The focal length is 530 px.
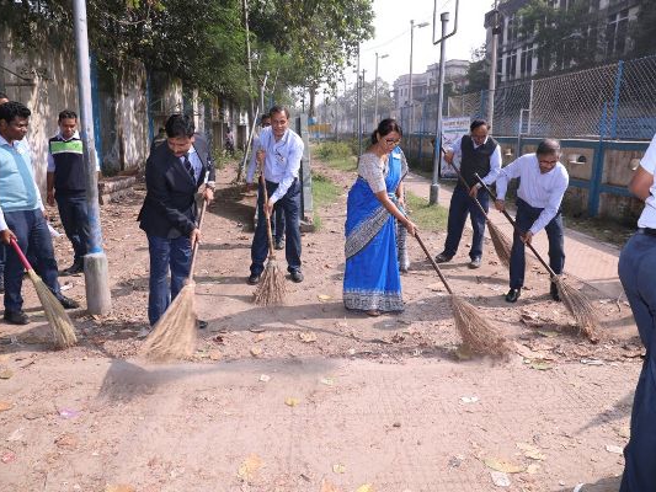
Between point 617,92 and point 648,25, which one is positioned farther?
point 648,25

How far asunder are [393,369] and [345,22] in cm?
741

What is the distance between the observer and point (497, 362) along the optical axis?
3.84 meters

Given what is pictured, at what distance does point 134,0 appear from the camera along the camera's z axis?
6203 mm

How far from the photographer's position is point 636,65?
29.0 feet

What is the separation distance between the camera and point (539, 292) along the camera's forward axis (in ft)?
18.0

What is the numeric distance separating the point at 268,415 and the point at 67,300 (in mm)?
2624

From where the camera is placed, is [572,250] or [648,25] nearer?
[572,250]

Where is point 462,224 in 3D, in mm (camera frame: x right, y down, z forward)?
(1643, -264, 6491)

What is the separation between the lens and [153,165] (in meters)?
3.74

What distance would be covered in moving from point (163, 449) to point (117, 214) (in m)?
6.99

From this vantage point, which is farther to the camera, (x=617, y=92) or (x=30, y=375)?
(x=617, y=92)

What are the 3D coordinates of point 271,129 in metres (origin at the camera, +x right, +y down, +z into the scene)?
(-0.64, -1.30, 5.90)

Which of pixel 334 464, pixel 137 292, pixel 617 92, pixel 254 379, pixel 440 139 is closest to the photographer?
pixel 334 464

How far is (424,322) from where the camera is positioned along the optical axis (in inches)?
183

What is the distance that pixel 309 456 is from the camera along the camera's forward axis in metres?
2.80

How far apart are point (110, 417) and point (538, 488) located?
7.83ft

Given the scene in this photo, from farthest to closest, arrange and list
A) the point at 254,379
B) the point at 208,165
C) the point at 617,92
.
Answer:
the point at 617,92 > the point at 208,165 > the point at 254,379

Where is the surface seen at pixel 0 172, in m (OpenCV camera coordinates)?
(-2.51, -0.56, 4.00)

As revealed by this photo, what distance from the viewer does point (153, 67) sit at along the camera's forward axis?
1446 centimetres

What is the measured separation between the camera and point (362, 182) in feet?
14.7

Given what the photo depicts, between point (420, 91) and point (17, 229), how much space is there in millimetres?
80951

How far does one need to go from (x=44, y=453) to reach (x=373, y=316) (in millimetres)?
2775
